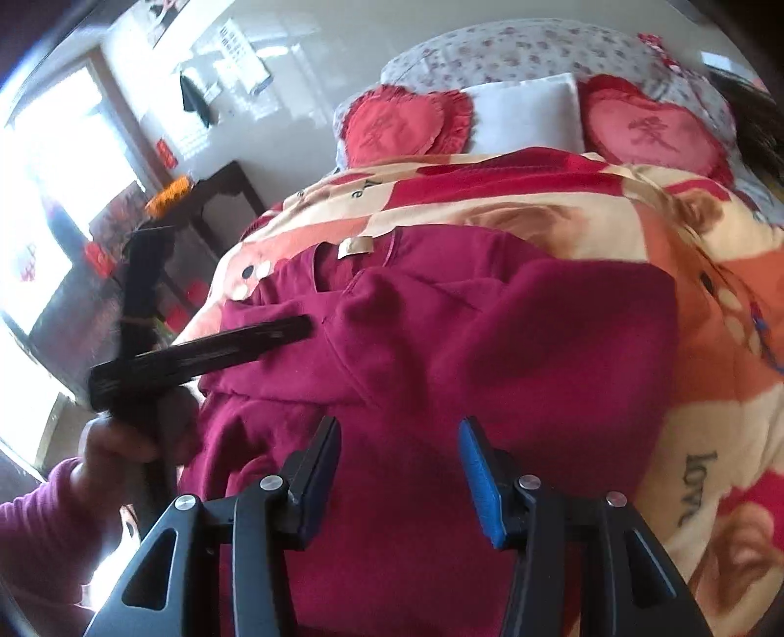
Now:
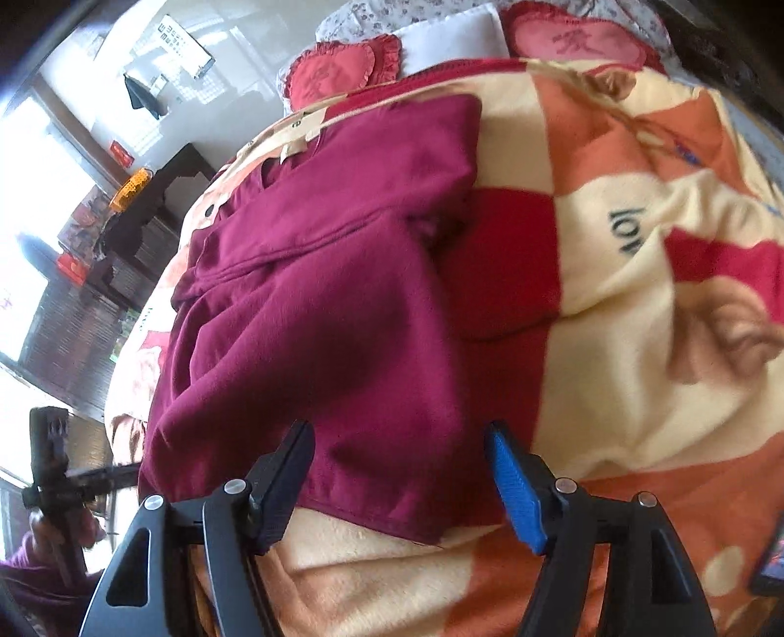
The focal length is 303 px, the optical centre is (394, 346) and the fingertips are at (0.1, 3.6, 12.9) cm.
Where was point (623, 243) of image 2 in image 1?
[687, 492]
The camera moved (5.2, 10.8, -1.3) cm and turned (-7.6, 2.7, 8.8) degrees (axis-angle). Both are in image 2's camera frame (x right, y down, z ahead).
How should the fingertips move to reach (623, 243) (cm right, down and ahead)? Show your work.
Match in image 1: (687, 492)
Lens distortion: too large to triangulate
Estimated depth ≈ 13.2 cm
Right of the camera ≈ 13.4 cm
Down from the camera ≈ -6.0 cm
From the fingertips = (right, down, depth) − fingertips = (13.4, -6.0, 13.2) − (0.1, 3.6, 12.9) = (13.3, -9.6, 0.3) cm
Between the fingers? no
